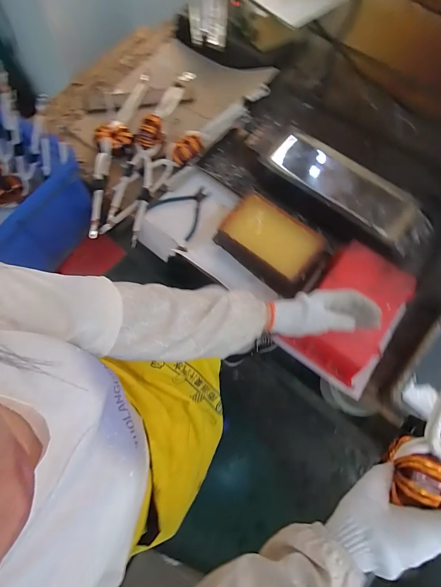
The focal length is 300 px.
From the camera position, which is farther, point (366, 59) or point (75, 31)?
point (75, 31)

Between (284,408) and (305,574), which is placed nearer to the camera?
(305,574)

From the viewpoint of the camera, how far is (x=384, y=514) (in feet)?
1.008

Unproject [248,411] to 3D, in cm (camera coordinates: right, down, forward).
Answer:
(12.3, 51.4, 131.6)

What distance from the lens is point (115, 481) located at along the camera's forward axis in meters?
0.266

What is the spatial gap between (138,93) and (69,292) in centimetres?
79.3

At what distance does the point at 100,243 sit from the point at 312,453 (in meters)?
1.071

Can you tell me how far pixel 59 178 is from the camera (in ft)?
2.018

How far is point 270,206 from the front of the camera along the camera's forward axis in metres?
0.661

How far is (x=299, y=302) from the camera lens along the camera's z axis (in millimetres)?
471

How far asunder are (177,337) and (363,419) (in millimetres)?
1086

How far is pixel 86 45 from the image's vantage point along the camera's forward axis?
1283 mm

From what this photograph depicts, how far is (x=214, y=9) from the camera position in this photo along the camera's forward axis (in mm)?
928

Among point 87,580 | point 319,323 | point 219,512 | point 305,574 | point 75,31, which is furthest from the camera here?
point 75,31

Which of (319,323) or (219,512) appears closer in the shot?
(319,323)

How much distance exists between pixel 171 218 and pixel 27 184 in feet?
1.217

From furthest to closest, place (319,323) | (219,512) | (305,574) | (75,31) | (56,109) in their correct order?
1. (75,31)
2. (219,512)
3. (56,109)
4. (319,323)
5. (305,574)

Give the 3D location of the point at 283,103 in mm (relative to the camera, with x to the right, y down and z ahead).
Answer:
(179, -544, 863)

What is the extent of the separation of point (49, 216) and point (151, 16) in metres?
1.021

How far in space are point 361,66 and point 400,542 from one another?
1126 mm

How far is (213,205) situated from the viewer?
730 millimetres

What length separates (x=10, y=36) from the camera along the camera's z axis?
1393 millimetres

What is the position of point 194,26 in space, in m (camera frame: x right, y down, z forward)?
(-0.075, -0.770, 0.871)
